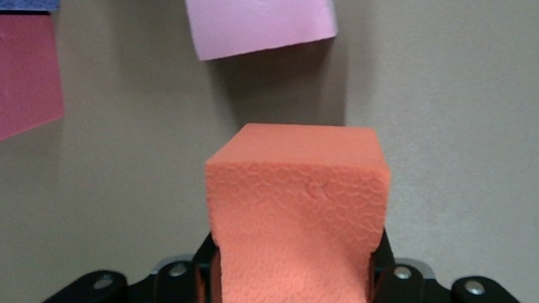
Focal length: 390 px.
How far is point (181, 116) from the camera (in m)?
0.232
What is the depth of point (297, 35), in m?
0.161
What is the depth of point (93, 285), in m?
0.104
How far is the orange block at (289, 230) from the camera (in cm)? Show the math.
Actual span ≈ 5.4 cm
Edge pixels: (211, 227), (380, 234)
Span in the image = √((380 − 211)² + (234 − 227)²) = 169 px
Depth = focal length × actual span / span in the image = 390 × 5.4 / 169 = 12.5 cm
